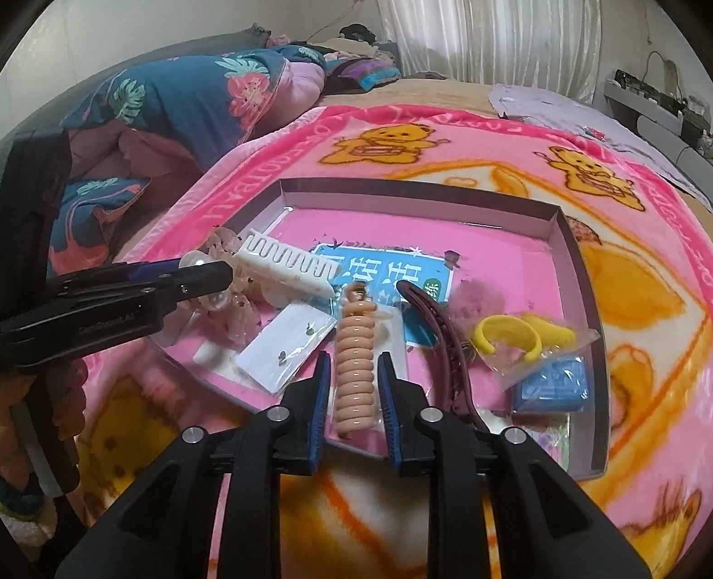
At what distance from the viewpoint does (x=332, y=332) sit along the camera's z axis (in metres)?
0.18

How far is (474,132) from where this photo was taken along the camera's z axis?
0.45 metres

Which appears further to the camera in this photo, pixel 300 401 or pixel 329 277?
pixel 329 277

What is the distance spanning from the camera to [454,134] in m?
0.44

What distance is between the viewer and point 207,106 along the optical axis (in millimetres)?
378

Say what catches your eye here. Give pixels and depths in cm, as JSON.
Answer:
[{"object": "earring card", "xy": [287, 352], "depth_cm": 16.6}, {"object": "dark maroon hair clip", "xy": [437, 330], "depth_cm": 14.6}, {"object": "tray", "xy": [415, 187], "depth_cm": 25.4}, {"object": "blue packet", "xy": [551, 389], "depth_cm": 10.9}, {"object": "white comb clip", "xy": [287, 266], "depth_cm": 18.3}, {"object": "yellow cuff", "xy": [505, 339], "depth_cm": 12.4}]

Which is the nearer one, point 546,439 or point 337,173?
point 546,439

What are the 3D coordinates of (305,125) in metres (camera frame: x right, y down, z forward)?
(-0.113, -0.366, 0.538)

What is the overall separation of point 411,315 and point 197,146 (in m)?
0.48

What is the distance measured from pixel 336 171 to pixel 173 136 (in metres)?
0.32

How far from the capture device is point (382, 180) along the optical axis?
0.26m

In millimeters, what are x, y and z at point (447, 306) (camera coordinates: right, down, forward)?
(52, 9, 154)

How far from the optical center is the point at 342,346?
0.384ft

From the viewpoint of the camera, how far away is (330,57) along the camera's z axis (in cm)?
134.6

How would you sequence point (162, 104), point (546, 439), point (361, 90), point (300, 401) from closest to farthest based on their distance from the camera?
point (300, 401) < point (546, 439) < point (162, 104) < point (361, 90)

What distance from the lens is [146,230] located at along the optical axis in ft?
1.37

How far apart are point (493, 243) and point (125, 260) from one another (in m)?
0.49

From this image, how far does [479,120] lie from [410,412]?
2.057 feet
